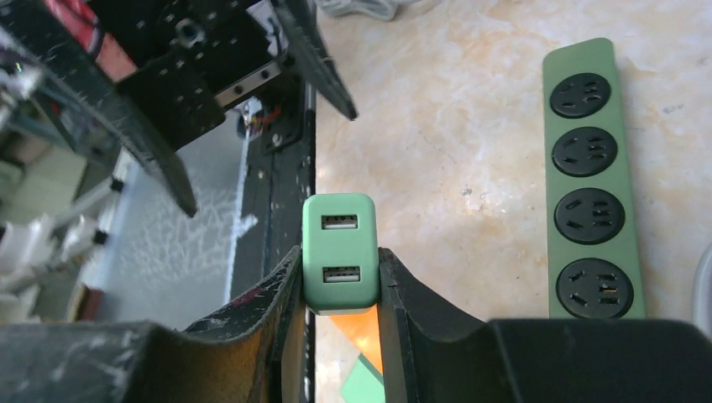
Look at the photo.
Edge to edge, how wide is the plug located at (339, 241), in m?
Approx. 0.025 metres

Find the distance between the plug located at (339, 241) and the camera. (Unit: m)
Approx. 0.121 metres

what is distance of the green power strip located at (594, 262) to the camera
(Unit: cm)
Approx. 20.6 centimetres

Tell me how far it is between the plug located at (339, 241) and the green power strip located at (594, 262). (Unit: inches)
Approx. 6.6 inches

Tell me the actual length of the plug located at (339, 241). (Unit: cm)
Approx. 4.0 centimetres

